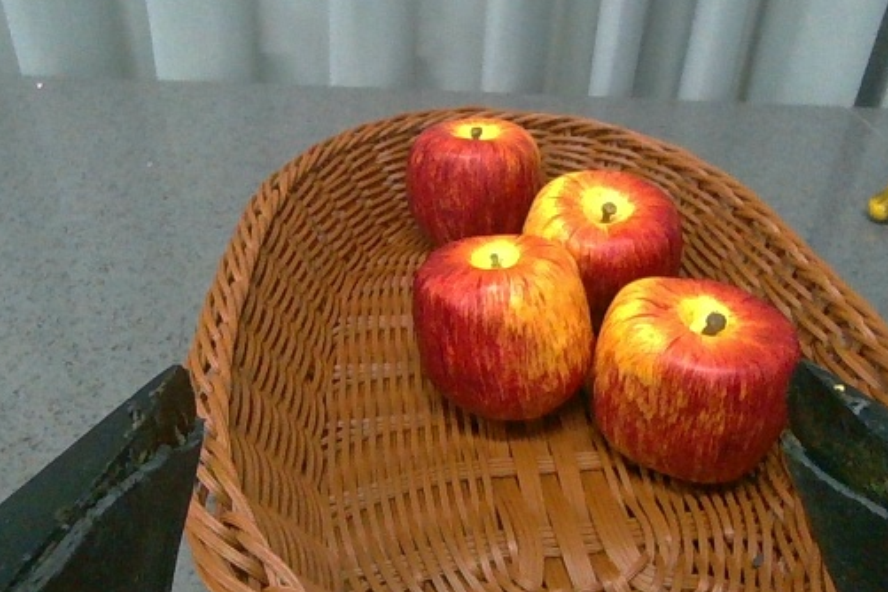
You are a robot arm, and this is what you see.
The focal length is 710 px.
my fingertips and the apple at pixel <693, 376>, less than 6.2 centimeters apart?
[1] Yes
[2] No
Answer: 2
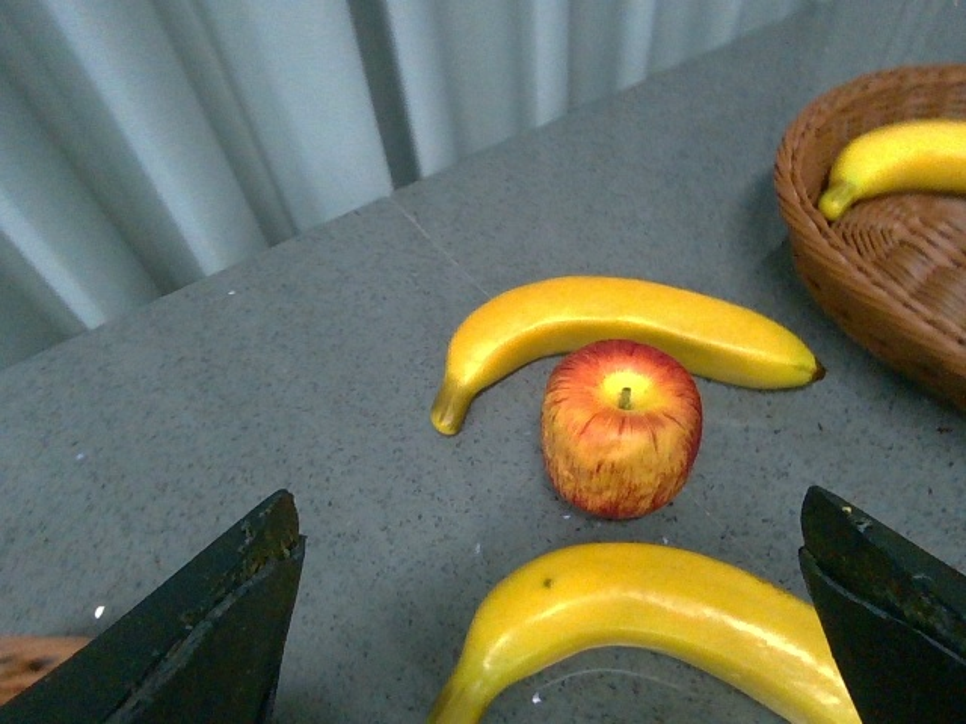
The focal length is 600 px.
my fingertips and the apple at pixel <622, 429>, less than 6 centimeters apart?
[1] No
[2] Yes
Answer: 1
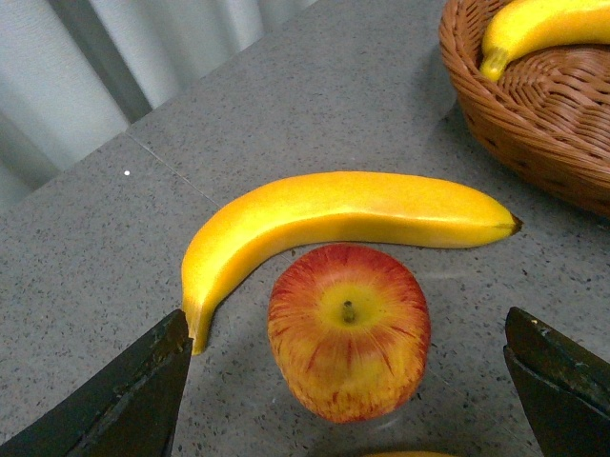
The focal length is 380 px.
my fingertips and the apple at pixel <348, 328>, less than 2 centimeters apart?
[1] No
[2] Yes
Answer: 1
